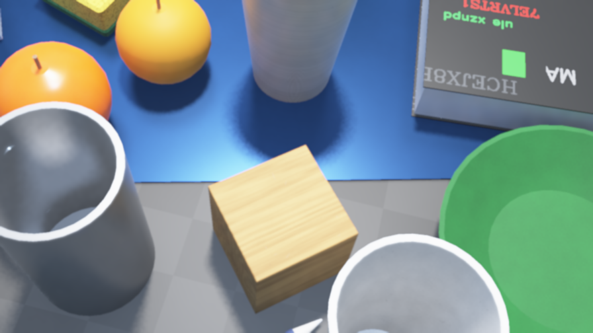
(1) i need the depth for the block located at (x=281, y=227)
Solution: 34.2cm
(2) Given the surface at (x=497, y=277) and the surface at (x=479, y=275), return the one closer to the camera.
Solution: the surface at (x=479, y=275)
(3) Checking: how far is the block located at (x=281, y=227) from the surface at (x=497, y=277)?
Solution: 13.8cm
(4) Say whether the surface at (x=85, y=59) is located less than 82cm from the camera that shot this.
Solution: yes
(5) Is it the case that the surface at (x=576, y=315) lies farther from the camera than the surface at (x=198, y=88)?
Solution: no
